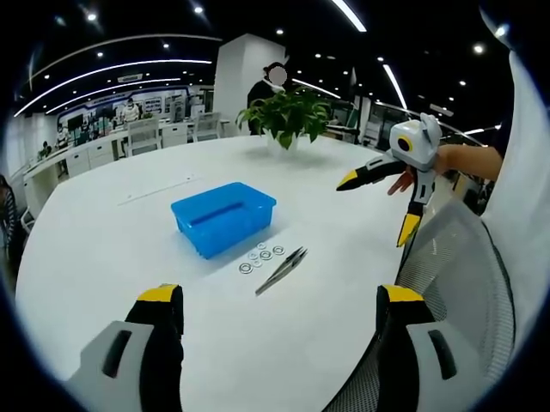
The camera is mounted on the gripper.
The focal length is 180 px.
<question>Give an estimate of the distance between the point at (162,84) and the point at (279,60). Give it in metres. Digits only.</question>
<answer>3.68</answer>
<question>For this image, determine the depth of the point at (247,113). Give it in metres. Digits only.</question>
<answer>0.72</answer>
<question>As seen in the photo, which lies farther from the camera: the point at (222,124) or the point at (382,202)?</question>
<answer>point at (222,124)</answer>
<question>What is the distance between the camera and the point at (220,90)? Give it in metres. Digits only.</question>
<answer>3.15</answer>
<question>Guess how far the point at (279,60) is from the lens. Give it in metres. Digits only.</question>
<answer>3.04</answer>
<question>In terms of distance to the camera, which is greater: the point at (206,184) or the point at (162,84)?</question>
<answer>point at (162,84)</answer>
<question>Calculate the distance from the point at (220,90) to the point at (247,113). Give it in metres. Digits only.</question>
<answer>3.37</answer>
